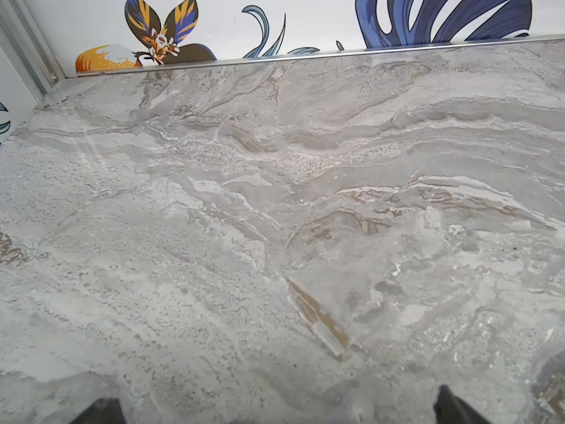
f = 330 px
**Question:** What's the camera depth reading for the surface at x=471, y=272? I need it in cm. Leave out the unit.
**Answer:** 18.5

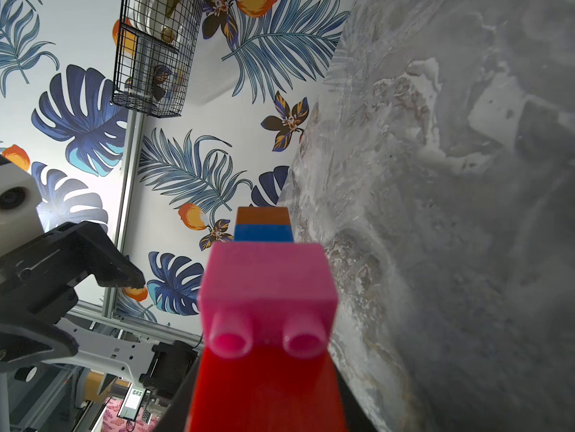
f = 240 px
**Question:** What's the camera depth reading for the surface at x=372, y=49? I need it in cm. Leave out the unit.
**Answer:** 28.1

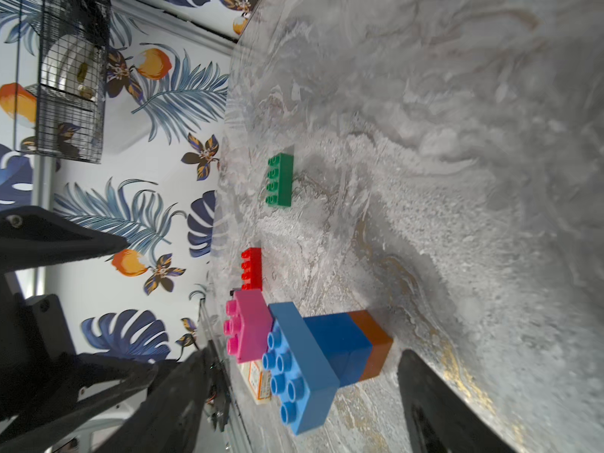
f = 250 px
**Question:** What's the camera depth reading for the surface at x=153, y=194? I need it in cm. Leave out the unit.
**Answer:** 70.9

